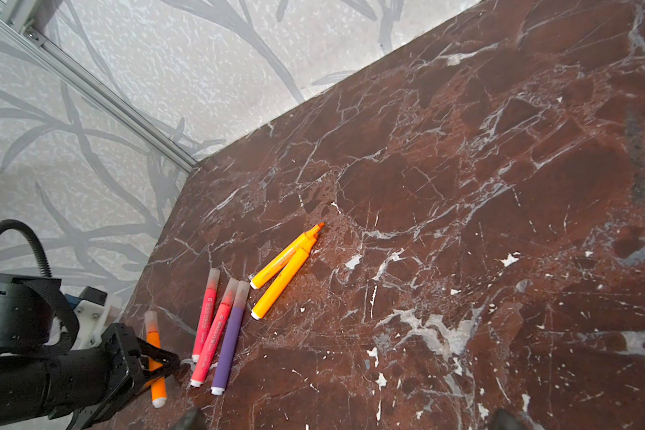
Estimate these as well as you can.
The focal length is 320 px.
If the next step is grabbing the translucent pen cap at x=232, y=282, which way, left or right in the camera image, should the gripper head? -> left
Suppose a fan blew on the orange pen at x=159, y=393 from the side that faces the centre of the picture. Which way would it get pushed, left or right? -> left
